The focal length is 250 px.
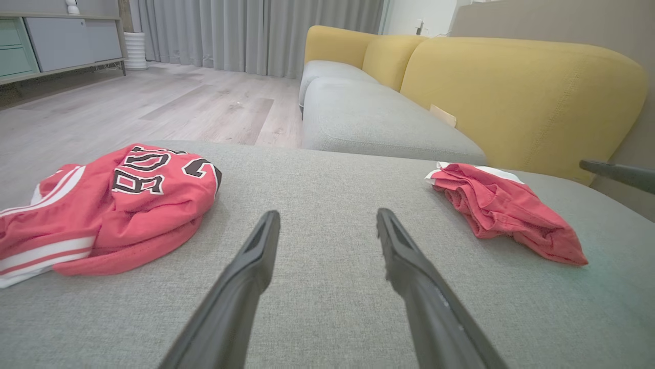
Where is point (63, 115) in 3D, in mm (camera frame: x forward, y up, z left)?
(1400, 478, 1568)

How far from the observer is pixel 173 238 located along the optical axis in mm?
228

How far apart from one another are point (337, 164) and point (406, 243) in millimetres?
361

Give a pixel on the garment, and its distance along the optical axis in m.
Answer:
(501, 210), 0.280 m

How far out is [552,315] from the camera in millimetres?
233

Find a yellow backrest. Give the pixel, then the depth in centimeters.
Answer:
(511, 92), 76.7 centimeters

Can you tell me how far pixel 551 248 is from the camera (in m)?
0.28

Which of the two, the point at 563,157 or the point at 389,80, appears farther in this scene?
the point at 389,80

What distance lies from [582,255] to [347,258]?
282 mm

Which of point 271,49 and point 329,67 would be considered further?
point 271,49

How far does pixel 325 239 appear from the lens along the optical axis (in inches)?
10.60

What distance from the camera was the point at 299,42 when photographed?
3375mm

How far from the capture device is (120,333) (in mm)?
172

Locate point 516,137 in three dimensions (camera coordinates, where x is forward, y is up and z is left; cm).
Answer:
(73.6, 17.4, -57.0)

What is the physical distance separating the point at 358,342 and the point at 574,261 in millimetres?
289

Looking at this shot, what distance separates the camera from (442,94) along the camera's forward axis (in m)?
1.15

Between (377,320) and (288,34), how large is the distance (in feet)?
12.74

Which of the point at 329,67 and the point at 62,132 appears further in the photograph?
the point at 329,67

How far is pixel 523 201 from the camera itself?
11.55 inches
